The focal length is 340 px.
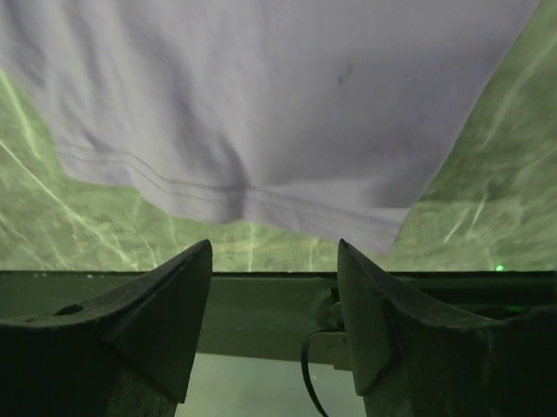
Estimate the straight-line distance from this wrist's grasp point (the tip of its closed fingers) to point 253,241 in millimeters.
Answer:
55

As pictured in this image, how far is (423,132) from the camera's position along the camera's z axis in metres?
0.13

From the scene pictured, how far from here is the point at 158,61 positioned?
13.7 centimetres

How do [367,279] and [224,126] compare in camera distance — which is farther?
[224,126]

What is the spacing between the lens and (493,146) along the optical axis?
13.3 centimetres

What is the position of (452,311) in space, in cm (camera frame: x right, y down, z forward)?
(3.7, 2.3, 7.5)

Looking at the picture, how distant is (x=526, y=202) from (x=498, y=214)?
1.2cm

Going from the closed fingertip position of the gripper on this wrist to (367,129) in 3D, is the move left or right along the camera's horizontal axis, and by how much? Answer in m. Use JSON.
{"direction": "right", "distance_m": 0.039}

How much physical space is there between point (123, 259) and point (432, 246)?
20.8cm

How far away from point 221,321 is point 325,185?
16.8 centimetres

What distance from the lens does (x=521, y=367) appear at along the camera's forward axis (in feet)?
0.12

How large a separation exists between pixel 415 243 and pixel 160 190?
13.4 centimetres

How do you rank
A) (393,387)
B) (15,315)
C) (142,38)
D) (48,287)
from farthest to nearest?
(15,315), (48,287), (142,38), (393,387)

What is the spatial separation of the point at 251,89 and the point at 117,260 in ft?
0.59

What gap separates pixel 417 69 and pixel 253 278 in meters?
0.16

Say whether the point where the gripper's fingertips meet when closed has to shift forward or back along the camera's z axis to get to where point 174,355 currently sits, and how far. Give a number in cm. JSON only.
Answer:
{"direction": "back", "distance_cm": 5.0}

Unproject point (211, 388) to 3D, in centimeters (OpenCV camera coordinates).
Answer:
(-8.3, 20.4, 38.1)

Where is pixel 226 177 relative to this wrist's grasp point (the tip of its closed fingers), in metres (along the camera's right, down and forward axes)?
(-0.024, -0.033, 0.021)

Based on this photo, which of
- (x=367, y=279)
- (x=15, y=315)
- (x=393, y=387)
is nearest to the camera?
(x=393, y=387)

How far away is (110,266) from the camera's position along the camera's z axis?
259 millimetres

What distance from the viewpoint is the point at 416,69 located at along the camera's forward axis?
0.12 meters

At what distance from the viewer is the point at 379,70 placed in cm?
12.1

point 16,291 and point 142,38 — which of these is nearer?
point 142,38

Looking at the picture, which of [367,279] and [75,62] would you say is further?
[75,62]

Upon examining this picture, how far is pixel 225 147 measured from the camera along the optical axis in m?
0.16

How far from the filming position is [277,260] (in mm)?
210

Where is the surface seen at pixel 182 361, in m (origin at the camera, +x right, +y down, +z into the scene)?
(-0.032, 0.049, 0.107)
